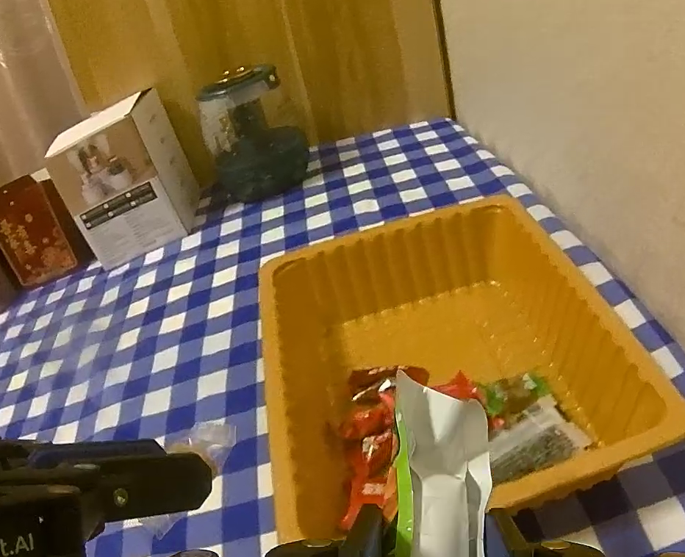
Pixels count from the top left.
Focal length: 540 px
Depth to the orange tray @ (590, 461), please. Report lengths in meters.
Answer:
Looks like 0.219 meters.
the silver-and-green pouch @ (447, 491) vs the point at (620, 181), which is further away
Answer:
The farther one is the point at (620, 181).
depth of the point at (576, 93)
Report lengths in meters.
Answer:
About 0.408 meters from the camera.
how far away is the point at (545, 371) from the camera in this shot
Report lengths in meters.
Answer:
Its depth is about 0.352 meters.
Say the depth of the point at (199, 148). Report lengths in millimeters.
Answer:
Around 768 millimeters.
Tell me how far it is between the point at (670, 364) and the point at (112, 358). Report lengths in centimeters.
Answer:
50.1 centimeters
